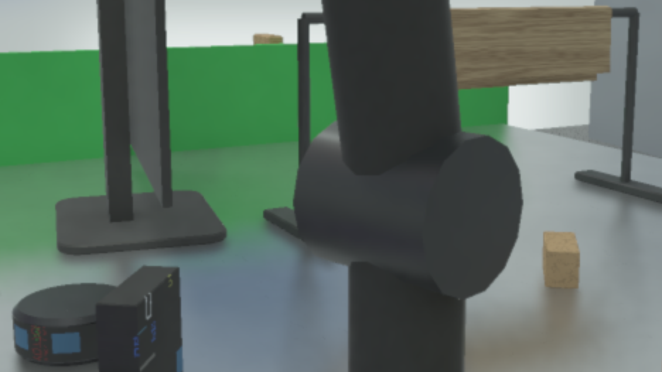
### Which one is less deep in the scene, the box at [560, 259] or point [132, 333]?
Weighing the box at [560, 259] against point [132, 333] for camera distance, the nearer is point [132, 333].

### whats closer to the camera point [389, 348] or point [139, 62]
For point [389, 348] versus point [139, 62], closer to the camera is point [389, 348].

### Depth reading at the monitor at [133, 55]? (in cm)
In this image, the depth of the monitor at [133, 55] is roughly 90.6 cm.

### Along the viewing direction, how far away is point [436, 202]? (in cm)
The camera depth at point [436, 202] is 43.8 cm.

